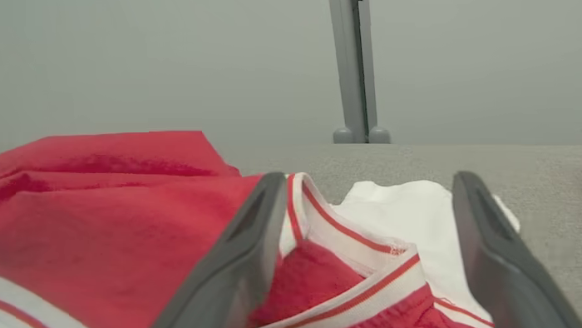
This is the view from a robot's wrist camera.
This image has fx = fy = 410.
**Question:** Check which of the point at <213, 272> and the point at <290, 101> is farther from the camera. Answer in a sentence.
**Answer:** The point at <290, 101> is further away.

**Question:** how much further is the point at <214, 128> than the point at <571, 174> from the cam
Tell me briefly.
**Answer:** 560 mm, approximately.

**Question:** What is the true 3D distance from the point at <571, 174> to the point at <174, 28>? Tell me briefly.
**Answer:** Estimated: 706 mm.

